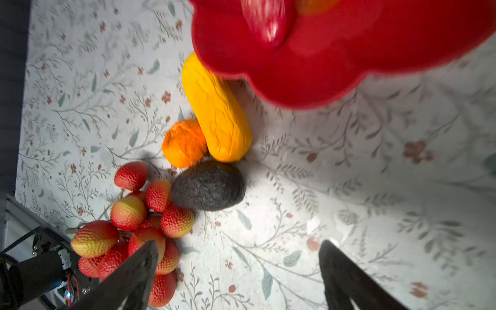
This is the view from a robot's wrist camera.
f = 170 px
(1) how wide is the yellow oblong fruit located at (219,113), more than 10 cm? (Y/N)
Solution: N.
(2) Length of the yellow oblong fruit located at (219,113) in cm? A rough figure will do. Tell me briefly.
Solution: I make the yellow oblong fruit located at (219,113) about 11 cm.
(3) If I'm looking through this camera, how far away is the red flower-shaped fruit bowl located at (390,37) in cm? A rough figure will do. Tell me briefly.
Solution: 14 cm or so.
